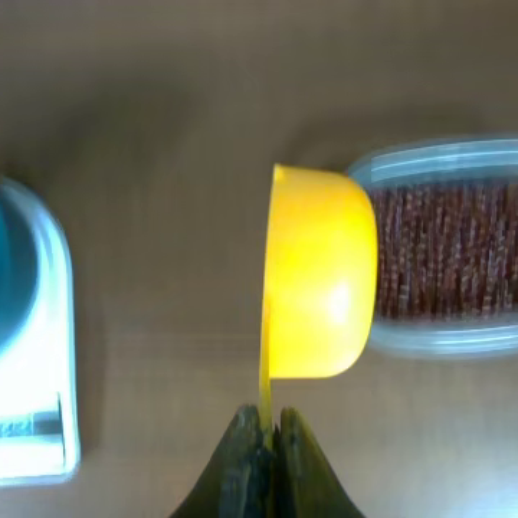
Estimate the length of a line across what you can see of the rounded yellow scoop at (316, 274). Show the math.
Real size ≈ 2.6 cm
Edges: (265, 271), (374, 278)
Apparent size = √((374 − 265)² + (278 − 271)²) = 109 px
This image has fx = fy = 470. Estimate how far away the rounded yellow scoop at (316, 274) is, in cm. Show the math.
Depth = focal length × real size / apparent size = 470 × 2.6 / 109 = 11.2 cm
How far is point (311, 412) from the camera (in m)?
0.343
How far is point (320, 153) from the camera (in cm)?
36.9
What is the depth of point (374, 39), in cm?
37.9
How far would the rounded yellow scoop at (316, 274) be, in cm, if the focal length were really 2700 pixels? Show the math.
Depth = focal length × real size / apparent size = 2700 × 2.6 / 109 = 64.4 cm
